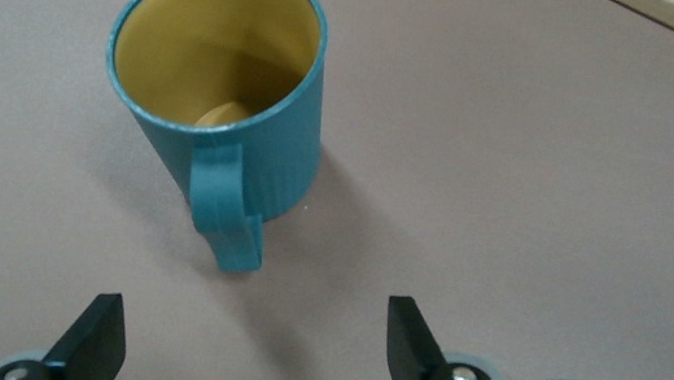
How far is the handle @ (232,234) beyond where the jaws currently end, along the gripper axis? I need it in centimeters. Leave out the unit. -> 1.6
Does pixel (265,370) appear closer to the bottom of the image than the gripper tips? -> yes
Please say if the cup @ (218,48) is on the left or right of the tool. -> left
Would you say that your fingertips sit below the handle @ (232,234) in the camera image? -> yes
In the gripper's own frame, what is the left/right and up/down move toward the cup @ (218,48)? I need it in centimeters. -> left by 2.3 and up by 9.9
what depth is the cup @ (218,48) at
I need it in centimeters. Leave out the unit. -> 24.6
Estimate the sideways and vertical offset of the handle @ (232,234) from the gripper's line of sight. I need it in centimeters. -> left by 0.9 and up by 2.8
